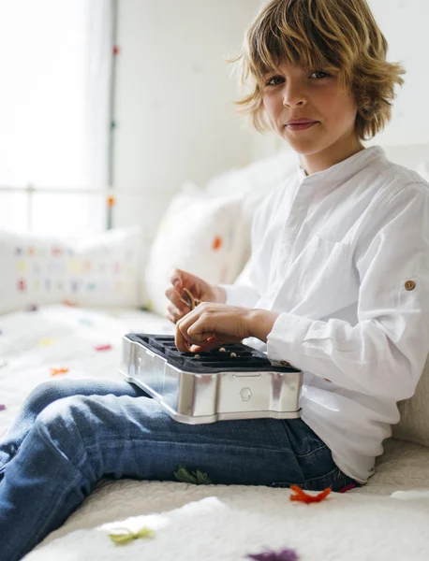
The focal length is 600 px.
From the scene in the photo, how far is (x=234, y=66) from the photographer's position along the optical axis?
105 cm

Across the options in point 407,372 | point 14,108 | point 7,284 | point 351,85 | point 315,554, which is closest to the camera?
point 315,554

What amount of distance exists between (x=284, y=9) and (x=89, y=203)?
5.30 ft

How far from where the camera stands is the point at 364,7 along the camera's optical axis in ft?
2.88

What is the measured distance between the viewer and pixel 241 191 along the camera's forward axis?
193 centimetres

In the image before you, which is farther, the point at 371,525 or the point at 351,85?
the point at 351,85

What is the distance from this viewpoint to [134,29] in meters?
2.35

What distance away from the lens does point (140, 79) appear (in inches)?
93.8

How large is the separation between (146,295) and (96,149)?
2.28ft

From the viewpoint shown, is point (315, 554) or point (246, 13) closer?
point (315, 554)

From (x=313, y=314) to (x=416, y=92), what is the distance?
2.62 feet

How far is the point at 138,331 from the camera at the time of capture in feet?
5.18

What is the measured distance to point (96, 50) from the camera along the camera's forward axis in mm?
2264

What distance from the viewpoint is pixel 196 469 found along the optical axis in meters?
0.76

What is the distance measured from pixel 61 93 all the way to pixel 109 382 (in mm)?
1677

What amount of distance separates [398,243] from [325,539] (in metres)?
0.37

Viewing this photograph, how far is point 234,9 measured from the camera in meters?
2.46

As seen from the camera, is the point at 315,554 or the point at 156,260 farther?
the point at 156,260

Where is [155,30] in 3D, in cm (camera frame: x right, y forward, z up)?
(-23, 237, 100)

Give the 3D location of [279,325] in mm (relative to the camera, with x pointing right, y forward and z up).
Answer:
(84, 772, -59)

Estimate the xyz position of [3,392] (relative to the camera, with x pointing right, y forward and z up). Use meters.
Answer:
(-0.40, 1.13, -0.21)

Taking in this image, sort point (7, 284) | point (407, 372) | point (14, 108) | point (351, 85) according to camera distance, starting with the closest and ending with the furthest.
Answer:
1. point (407, 372)
2. point (351, 85)
3. point (7, 284)
4. point (14, 108)

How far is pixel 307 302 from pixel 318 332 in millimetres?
108
